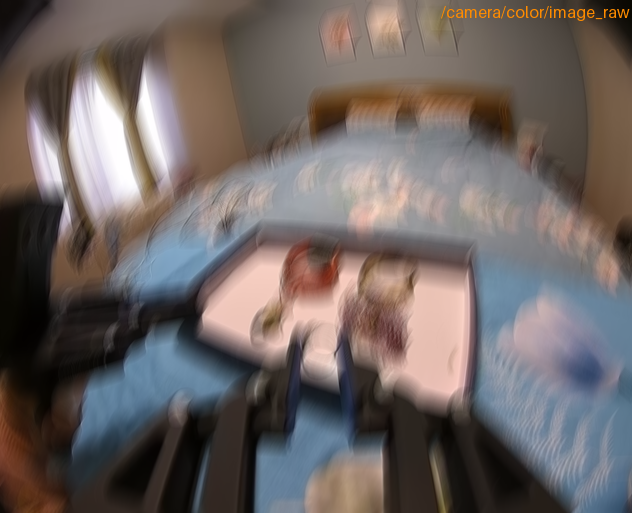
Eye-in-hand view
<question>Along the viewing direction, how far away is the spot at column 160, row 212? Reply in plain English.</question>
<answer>Depth: 198.6cm.</answer>
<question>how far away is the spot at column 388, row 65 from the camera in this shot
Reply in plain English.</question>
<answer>Looks like 168.6cm.</answer>
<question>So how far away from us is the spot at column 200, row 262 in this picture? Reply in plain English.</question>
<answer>38.7cm or so.</answer>
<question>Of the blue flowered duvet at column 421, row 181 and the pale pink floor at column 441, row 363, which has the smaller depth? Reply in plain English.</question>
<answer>The closer one is the pale pink floor.</answer>
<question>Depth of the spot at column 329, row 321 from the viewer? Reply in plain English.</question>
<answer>24.1cm from the camera.</answer>
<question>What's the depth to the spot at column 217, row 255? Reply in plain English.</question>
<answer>Roughly 39.6cm.</answer>
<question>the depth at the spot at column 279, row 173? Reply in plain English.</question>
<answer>It's roughly 116.4cm from the lens.</answer>
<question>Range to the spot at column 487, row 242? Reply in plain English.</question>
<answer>Approximately 43.4cm.</answer>
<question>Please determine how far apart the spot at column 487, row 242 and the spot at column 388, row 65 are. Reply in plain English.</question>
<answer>Roughly 208.2cm in a straight line.</answer>
